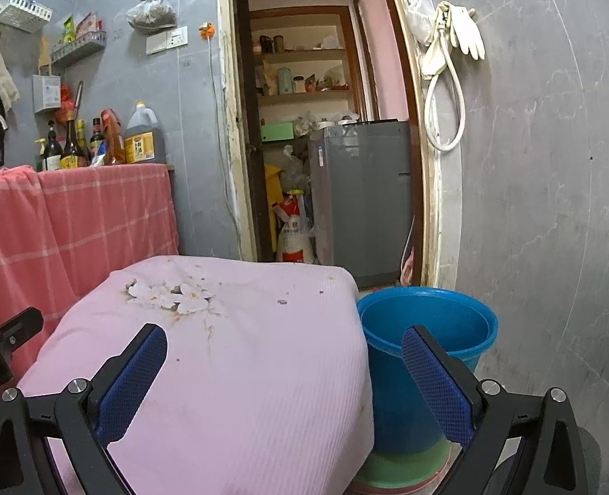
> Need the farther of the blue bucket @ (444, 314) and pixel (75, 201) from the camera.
The blue bucket @ (444, 314) is farther.
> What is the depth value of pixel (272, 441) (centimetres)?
Close to 18.3 cm.
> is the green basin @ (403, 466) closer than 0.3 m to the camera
no
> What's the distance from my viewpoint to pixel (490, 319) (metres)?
Its depth is about 0.408 m.
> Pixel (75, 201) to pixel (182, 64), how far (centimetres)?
The distance is about 68.8 cm.
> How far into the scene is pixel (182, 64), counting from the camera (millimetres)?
It's about 778 mm away.
